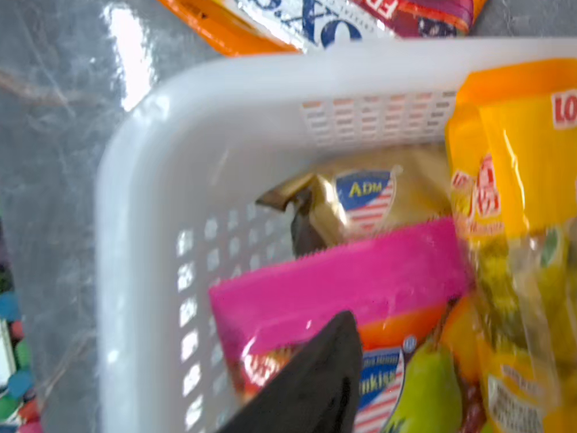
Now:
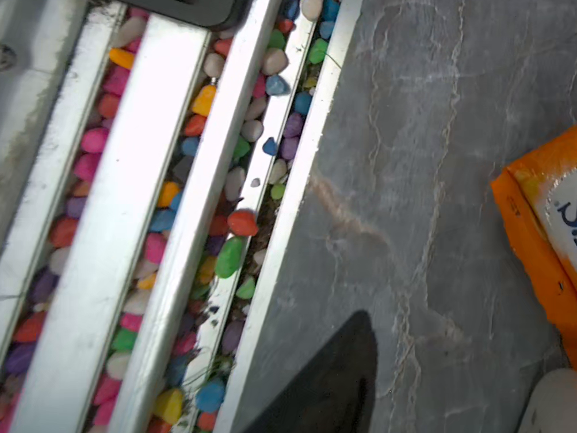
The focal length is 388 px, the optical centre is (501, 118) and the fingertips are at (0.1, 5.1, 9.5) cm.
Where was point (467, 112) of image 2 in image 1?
out of view
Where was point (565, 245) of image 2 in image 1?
[278, 31]
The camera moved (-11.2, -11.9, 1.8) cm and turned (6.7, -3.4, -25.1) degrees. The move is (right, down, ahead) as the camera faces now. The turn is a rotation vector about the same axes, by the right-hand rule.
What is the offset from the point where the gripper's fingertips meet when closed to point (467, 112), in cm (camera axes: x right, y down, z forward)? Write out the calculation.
Same point in image 1: out of view, so can't triangulate
Estimated depth ≈ 19.5 cm
Right of the camera = (x - centre x) × depth / focal length = (467 - 501) × 19.5 / 388 = -1.7 cm
Down from the camera = (y - centre y) × depth / focal length = (112 - 118) × 19.5 / 388 = -0.3 cm
From the fingertips = (right, down, depth) - fingertips = (-1.7, -0.3, 19.5) - (0.1, 5.1, 9.5) = (-1.8, -5.4, 10.0) cm
Is that point where the fingertips would close? no
